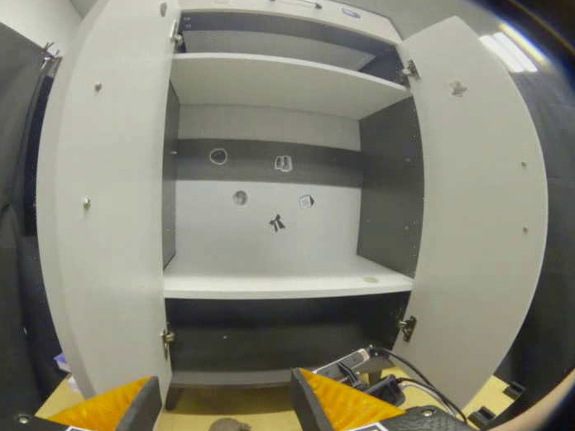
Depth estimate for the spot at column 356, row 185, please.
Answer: 67 cm
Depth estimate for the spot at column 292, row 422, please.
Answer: 35 cm
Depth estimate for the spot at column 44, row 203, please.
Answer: 10 cm
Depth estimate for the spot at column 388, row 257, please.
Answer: 56 cm
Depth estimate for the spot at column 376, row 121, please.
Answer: 60 cm
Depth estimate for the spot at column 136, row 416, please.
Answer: 7 cm
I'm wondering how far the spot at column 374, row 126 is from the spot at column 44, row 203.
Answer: 67 cm
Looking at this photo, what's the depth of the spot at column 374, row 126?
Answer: 61 cm
